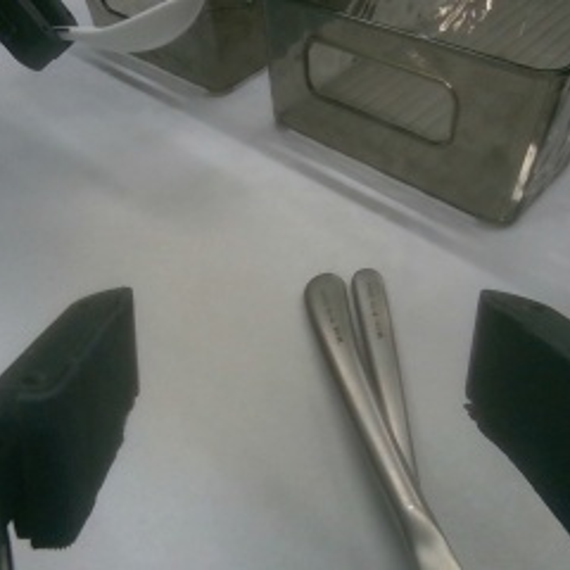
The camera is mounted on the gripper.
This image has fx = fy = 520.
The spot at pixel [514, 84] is seven centimetres above the tabletop.
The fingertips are nine centimetres off the tabletop.
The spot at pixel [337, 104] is three centimetres above the tabletop.
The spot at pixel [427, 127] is three centimetres above the tabletop.
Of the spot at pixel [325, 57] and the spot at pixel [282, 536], the spot at pixel [282, 536] is lower.
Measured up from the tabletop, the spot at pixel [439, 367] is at zero centimetres.
